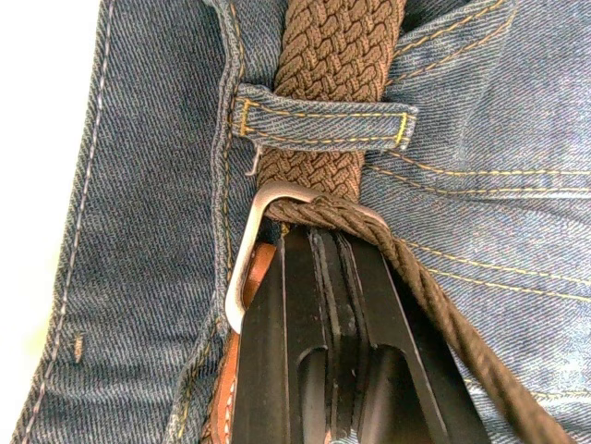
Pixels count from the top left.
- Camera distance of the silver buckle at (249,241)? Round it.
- 9 centimeters
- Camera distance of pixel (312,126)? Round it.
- 9 centimeters
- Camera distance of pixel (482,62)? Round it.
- 10 centimeters
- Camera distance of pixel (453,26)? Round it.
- 9 centimeters
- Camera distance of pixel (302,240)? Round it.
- 8 centimeters
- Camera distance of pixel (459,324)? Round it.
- 6 centimeters
